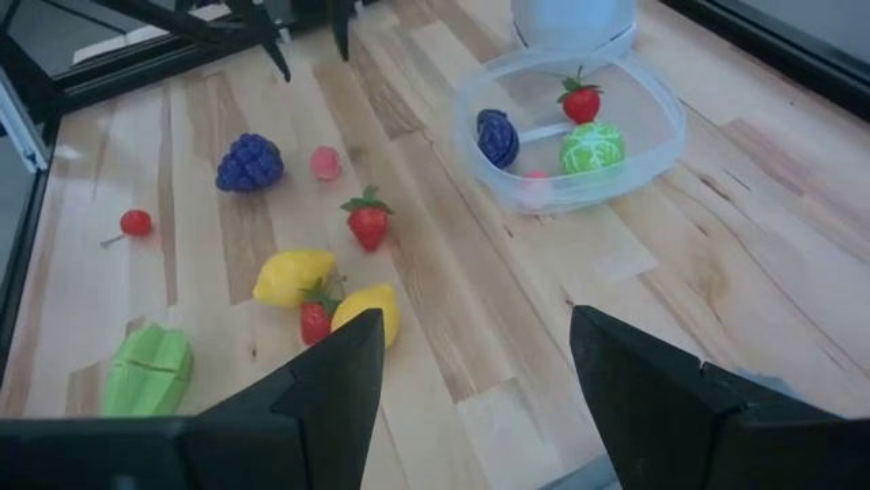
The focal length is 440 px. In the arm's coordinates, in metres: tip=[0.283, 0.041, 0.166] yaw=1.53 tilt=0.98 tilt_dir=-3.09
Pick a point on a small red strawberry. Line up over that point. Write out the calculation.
Small red strawberry: at (370, 210)
Going straight down, the gripper lands at: (498, 461)
Offset right in the image: about -0.085 m
Offset up in the image: about 0.181 m
Image right, in the arm's axes = (cos(yaw), sin(yaw)) = (cos(1.53), sin(1.53)) = (0.041, 0.999)
Image up, in the arm's axes = (-sin(yaw), cos(yaw)) = (-0.999, 0.041)
Move = offset right * image right + offset up * image up = -0.085 * (0.041, 0.999) + 0.181 * (-0.999, 0.041) = (-0.184, -0.077) m
Goal = tip + move = (0.283, 0.041) + (-0.184, -0.077) = (0.099, -0.036) m
Distance to move = sqrt((-0.184)^2 + (-0.077)^2) = 0.199 m
Lined up already (within 0.02 m)? 0.199 >= 0.02, so no
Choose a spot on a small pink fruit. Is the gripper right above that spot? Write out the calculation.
Small pink fruit: at (324, 157)
Going straight down, the gripper lands at: (498, 461)
Offset right in the image: about -0.140 m
Offset up in the image: about 0.260 m
Image right, in the arm's axes = (cos(yaw), sin(yaw)) = (cos(1.53), sin(1.53)) = (0.041, 0.999)
Image up, in the arm's axes = (-sin(yaw), cos(yaw)) = (-0.999, 0.041)
Move = offset right * image right + offset up * image up = -0.140 * (0.041, 0.999) + 0.260 * (-0.999, 0.041) = (-0.265, -0.129) m
Goal = tip + move = (0.283, 0.041) + (-0.265, -0.129) = (0.018, -0.088) m
Distance to move = sqrt((-0.265)^2 + (-0.129)^2) = 0.295 m
Lined up (within 0.02 m)? 0.295 >= 0.02, so no
